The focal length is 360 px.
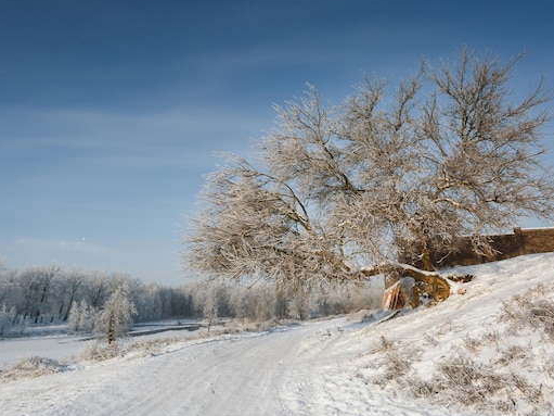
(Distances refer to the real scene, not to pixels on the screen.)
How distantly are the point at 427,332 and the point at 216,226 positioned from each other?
7.62 m

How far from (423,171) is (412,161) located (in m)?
0.51

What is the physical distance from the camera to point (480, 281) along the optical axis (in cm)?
1393

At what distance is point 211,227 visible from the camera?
43.0 feet

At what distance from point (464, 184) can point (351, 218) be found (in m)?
4.58

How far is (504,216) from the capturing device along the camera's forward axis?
13.1 m

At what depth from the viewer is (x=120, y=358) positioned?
1355 centimetres

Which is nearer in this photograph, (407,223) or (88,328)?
(407,223)

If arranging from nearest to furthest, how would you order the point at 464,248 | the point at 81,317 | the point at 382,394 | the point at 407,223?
the point at 382,394 → the point at 407,223 → the point at 464,248 → the point at 81,317

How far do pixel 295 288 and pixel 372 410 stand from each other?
311 inches

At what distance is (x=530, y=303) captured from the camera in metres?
6.94

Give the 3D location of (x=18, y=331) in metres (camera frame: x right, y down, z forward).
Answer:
(-42.52, 20.36, 57.93)

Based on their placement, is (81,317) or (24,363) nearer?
(24,363)

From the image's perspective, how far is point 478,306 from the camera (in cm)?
1015

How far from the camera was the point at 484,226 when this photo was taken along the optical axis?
13.1 meters

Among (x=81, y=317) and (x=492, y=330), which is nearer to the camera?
(x=492, y=330)

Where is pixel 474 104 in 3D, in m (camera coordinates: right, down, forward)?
(7.55, -3.95, 14.00)

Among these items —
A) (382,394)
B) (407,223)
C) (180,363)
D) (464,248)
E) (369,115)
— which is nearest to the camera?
(382,394)

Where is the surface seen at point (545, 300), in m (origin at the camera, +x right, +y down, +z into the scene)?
(4.96, 1.70, 6.75)

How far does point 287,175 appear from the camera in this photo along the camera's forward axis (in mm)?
13797

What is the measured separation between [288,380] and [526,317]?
4.67 metres

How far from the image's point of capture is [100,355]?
49.4 ft

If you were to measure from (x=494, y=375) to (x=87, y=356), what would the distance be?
622 inches
